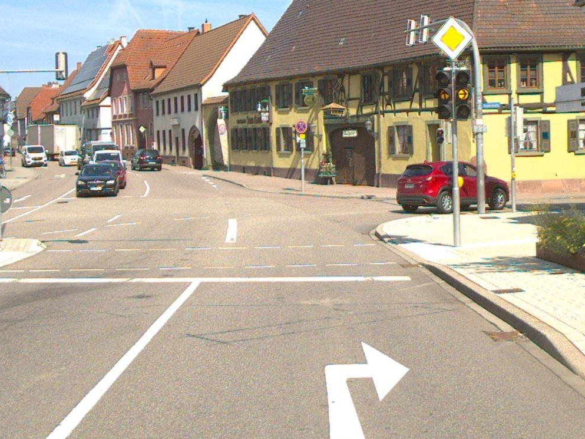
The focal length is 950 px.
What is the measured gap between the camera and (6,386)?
7.12m

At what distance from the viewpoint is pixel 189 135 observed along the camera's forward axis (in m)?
77.3

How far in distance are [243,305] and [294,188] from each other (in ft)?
128

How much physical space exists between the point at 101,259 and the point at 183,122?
6174 centimetres

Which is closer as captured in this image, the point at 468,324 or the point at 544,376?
the point at 544,376

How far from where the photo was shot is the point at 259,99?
2429 inches

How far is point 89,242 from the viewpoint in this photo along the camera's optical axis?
2222 centimetres

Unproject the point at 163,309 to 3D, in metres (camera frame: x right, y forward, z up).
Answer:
(-1.48, 11.04, -0.98)

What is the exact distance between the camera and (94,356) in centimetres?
818

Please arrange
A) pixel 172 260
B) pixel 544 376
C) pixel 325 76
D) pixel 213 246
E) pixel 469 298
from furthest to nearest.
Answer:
1. pixel 325 76
2. pixel 213 246
3. pixel 172 260
4. pixel 469 298
5. pixel 544 376

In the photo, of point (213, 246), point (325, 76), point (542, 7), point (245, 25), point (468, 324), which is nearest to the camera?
point (468, 324)

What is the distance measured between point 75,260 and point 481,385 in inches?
472

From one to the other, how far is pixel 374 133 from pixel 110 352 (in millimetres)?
42811

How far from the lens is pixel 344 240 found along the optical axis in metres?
21.7

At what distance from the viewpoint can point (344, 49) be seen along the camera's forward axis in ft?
176

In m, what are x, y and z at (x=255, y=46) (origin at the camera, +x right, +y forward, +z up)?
(-2.88, 73.98, 12.90)

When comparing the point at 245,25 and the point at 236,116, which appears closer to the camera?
the point at 236,116

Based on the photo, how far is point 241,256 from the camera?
1818 centimetres

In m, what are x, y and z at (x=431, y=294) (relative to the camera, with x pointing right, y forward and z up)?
(1.77, 12.10, -0.90)

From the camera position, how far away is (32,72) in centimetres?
3688

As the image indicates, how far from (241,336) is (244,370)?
5.07ft

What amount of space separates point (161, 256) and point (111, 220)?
43.5ft

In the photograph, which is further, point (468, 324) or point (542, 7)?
point (542, 7)
